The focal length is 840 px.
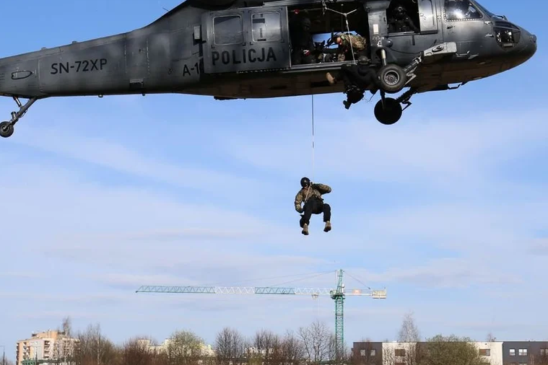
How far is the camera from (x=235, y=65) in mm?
15176

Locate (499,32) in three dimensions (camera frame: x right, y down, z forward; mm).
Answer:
(4159, -2771, 15496)

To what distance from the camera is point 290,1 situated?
49.9ft

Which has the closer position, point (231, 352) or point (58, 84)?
point (58, 84)

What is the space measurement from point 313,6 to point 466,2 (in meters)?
2.87

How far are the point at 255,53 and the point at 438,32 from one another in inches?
131

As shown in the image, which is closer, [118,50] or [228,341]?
[118,50]

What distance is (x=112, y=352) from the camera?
76.3 meters

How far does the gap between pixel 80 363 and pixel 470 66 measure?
61649 millimetres

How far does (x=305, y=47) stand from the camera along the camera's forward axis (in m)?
15.5

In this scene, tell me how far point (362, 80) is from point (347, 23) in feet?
3.74

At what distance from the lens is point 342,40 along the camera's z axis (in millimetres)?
15140

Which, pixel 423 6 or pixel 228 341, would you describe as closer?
pixel 423 6

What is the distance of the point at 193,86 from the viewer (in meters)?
15.9

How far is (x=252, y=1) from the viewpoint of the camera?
1529cm

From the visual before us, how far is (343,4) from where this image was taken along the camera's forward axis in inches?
598

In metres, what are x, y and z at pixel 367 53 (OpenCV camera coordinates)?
(1.68, -2.32, 15.16)

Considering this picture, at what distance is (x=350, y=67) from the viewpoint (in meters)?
15.0

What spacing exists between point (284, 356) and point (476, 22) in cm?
4433

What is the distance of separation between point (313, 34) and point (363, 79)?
1.53m

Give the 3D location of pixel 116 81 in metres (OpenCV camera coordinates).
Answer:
(-3.03, -1.95, 16.14)
